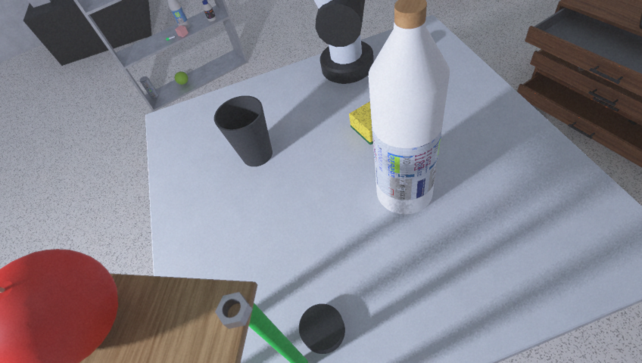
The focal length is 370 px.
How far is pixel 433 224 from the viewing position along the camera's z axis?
554 mm

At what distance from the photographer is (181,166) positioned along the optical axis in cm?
71.0

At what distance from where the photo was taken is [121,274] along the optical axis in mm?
282

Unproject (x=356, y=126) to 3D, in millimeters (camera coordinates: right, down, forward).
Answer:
(64, -100, 674)

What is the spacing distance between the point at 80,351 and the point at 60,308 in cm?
3.2

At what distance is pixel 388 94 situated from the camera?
39.3 centimetres

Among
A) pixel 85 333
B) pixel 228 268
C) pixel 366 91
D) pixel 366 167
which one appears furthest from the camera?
pixel 366 91

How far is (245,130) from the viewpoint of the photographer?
591 mm

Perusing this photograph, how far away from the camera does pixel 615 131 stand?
62.96 inches

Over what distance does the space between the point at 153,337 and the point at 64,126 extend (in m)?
2.543

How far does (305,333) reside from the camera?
47.2 cm

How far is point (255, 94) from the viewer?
0.802m

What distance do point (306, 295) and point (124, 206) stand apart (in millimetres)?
1602

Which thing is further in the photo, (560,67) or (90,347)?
(560,67)

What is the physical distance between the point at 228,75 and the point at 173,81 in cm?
35.8

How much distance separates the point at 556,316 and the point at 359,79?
20.97 inches

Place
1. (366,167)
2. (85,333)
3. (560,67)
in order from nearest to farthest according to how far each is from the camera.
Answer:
1. (85,333)
2. (366,167)
3. (560,67)

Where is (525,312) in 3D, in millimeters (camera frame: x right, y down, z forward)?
(255, 164, 463)

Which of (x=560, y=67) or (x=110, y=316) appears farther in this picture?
(x=560, y=67)

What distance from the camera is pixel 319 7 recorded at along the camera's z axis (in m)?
0.677

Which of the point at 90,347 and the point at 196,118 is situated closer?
the point at 90,347

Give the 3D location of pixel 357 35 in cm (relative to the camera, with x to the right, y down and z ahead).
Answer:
(6.8, -27.1, 68.7)

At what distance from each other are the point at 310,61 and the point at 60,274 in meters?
0.716
